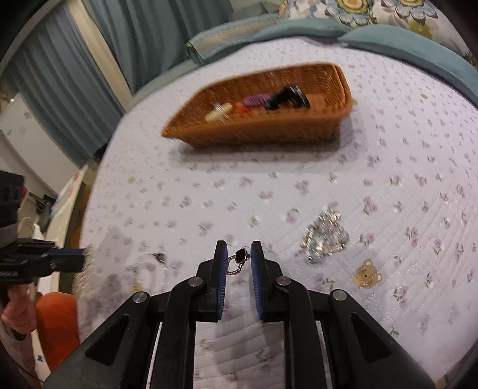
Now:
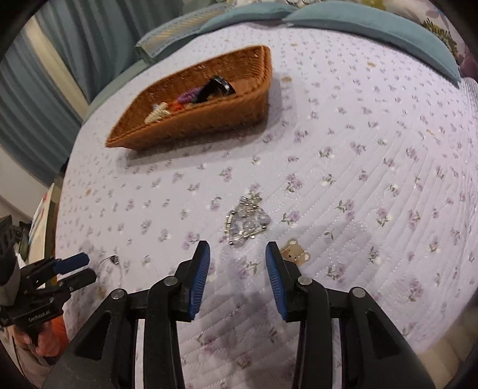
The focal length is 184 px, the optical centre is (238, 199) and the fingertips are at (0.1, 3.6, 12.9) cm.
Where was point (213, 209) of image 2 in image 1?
[289, 221]
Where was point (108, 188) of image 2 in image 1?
[158, 180]
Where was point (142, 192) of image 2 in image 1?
[201, 191]
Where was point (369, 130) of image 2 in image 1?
[428, 164]
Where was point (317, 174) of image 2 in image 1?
[389, 200]
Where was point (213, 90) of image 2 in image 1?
[284, 100]
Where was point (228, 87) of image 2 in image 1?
[305, 100]
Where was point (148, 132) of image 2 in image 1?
[213, 129]
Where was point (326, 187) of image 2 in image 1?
[396, 214]
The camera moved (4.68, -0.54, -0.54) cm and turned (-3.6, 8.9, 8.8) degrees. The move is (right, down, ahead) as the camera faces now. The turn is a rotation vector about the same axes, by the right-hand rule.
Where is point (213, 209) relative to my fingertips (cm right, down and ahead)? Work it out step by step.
Match in image 1: (289, 221)
Lens distortion: small
With the camera's turn undone = (289, 221) rotated by (3.6, -8.9, -8.8) degrees = (261, 203)
Shift in x = 261 - 213 = 48 px
Pixels from centre = 261 - 238 = 23 px
Depth = (focal length × move right - pixels from centre × move ahead) / shift = (184 × 4.68 - 23 × (-0.54)) / 48 = (861.12 - (-12.42)) / 48 = 873.54 / 48 = 18.2 cm
Right of the camera = (x - centre x) × depth / focal length = (213 - 238) × 18.2 / 184 = -2.5 cm
Down from the camera = (y - centre y) × depth / focal length = (209 - 199) × 18.2 / 184 = 1.0 cm
From the fingertips = (right, down, depth) - fingertips = (-2.5, 1.0, 18.2) - (0.1, 3.6, 12.9) = (-2.6, -2.6, 5.3) cm
Would the fingertips close on that exact spot? no
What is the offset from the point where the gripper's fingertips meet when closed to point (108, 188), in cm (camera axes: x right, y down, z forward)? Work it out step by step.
Match in image 1: (158, 180)
Lens distortion: too large to triangulate
Depth ≈ 26.4 cm
Right of the camera ≈ -22.6 cm
Down from the camera ≈ -1.9 cm
From the fingertips = (right, down, depth) - fingertips = (-22.6, -1.9, 26.4) - (0.1, 3.6, 12.9) = (-22.7, -5.5, 13.5) cm
Would the fingertips close on that exact spot? no
